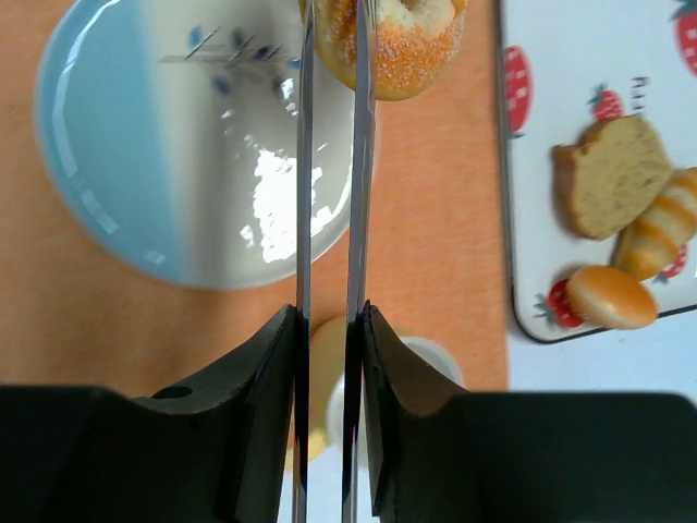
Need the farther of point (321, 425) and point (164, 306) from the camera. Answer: Point (164, 306).
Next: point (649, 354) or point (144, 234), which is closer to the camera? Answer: That's point (144, 234).
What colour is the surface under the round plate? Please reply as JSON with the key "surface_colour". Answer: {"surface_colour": "orange"}
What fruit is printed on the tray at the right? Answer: Red strawberries
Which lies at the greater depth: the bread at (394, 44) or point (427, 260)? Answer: Farther: point (427, 260)
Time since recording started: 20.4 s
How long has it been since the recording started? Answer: 20.4 s
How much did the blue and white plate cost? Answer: Can't tell from the photo
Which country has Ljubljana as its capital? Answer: Ljubljana is the capital of Slovenia.
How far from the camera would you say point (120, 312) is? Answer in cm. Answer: Roughly 27.5 centimetres from the viewpoint.
